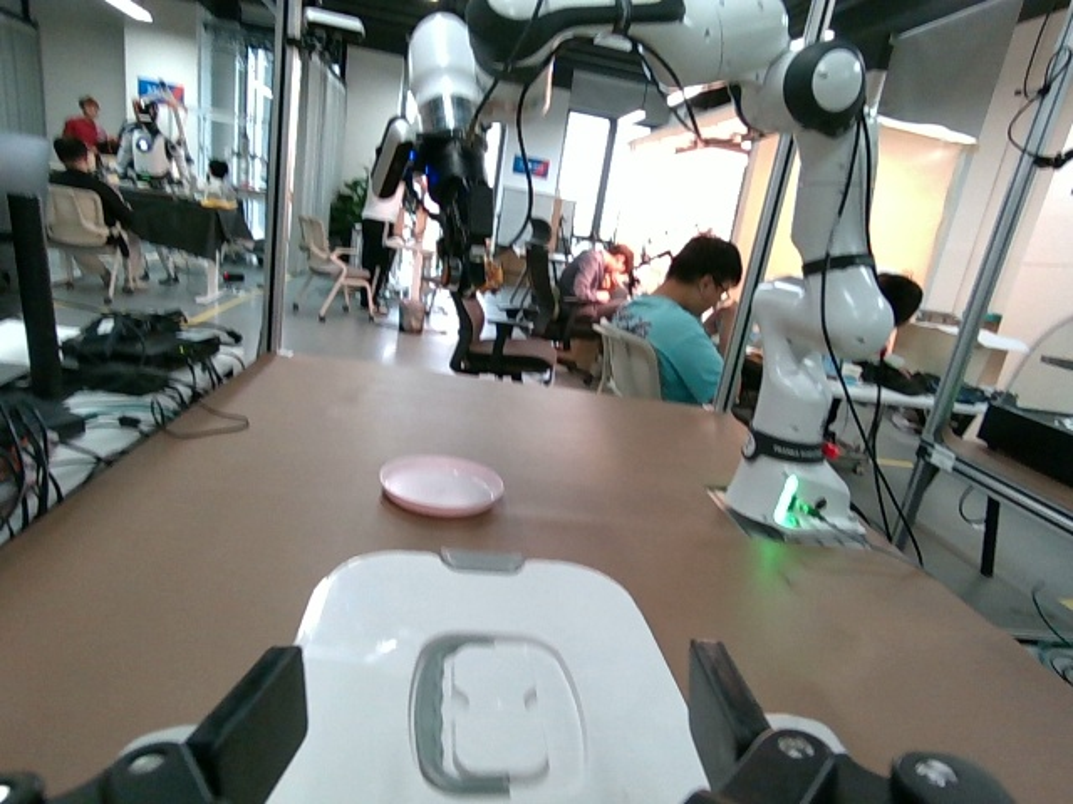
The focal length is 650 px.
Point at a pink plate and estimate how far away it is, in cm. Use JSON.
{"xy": [448, 486], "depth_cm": 96.3}
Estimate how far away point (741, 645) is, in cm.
72.4
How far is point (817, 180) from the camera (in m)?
0.87
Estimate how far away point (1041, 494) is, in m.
1.53
